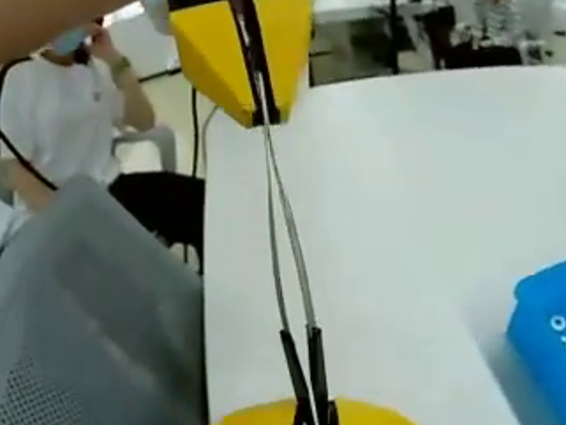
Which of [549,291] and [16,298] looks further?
[549,291]

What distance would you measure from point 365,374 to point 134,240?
0.732 feet

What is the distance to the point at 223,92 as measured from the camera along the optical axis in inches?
4.11

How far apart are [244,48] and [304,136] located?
478 mm

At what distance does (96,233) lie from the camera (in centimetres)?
28.1

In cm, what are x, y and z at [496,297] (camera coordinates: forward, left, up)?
(28.0, -18.4, -7.4)

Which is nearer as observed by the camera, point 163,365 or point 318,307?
point 163,365

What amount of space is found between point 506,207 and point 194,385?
0.370 meters

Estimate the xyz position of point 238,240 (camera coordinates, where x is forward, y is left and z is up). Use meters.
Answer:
(0.402, 0.048, -0.031)

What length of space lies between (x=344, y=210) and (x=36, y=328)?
32.5 centimetres

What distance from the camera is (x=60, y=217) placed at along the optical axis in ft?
0.846

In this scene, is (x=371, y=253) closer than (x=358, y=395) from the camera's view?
No

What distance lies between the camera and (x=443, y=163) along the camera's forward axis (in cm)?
45.4

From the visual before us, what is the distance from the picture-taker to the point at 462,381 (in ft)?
0.752

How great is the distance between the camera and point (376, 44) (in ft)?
8.230

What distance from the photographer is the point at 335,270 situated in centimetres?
34.3

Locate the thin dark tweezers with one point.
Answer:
[283,246]

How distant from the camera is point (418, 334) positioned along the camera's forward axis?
27.0cm
